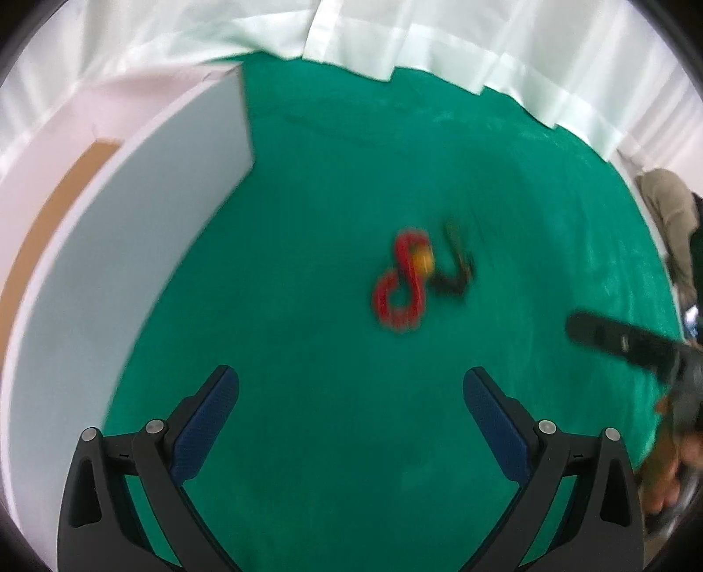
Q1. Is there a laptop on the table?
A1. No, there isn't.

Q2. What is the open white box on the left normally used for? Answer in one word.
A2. Storage

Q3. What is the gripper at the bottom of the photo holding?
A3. Nothing, its jaws are empty.

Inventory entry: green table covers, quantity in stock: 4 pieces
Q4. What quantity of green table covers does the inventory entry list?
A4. The entry lists 4 pieces.

Q5. Which is closer to the camera if you compare point <512, 273> and point <204, 200>?
A5. point <204, 200>

Q6. Please determine whether the yellow bead near <422, 260> is closer to the camera than the green cloth near <333, 185>.
A6. yes

Q7. In this picture, how far from the camera is point <246, 386>?
A7. approx. 0.150 m

